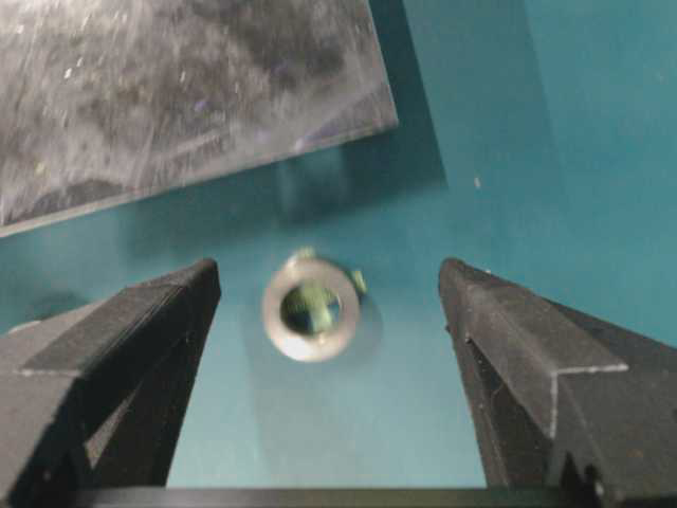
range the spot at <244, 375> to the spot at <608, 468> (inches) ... 4.6
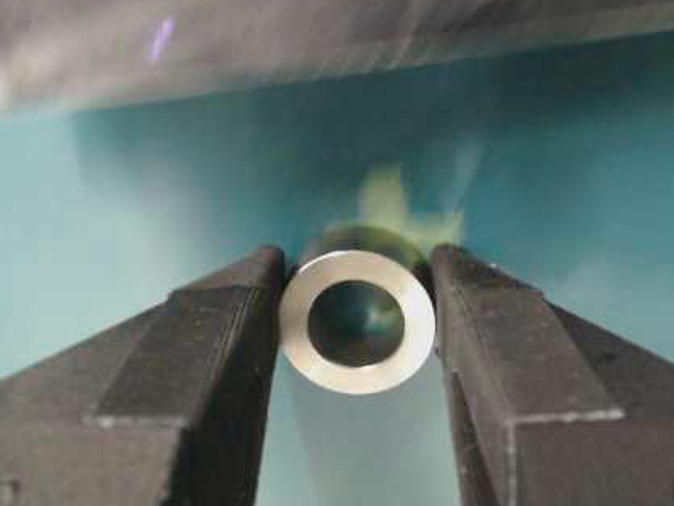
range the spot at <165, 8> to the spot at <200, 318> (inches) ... 1.5
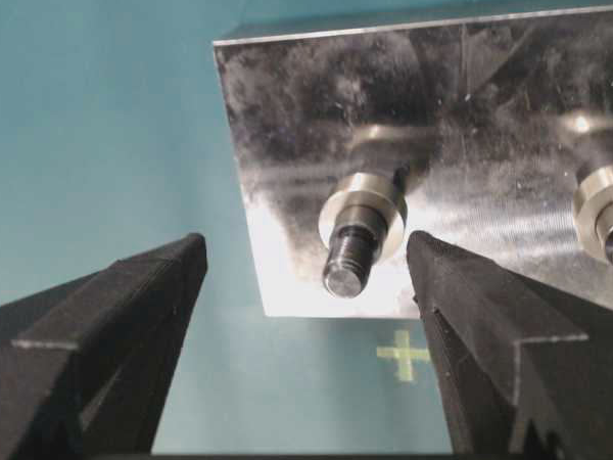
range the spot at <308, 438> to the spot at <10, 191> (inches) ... 6.6
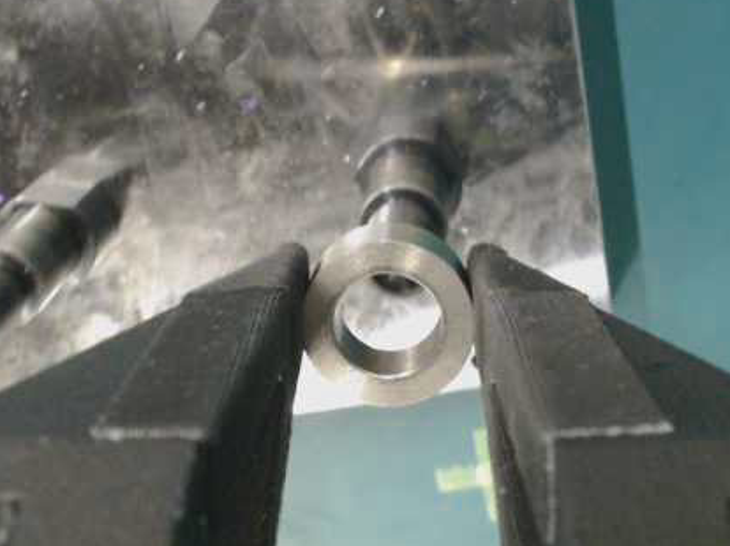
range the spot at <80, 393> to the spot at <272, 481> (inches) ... 1.5
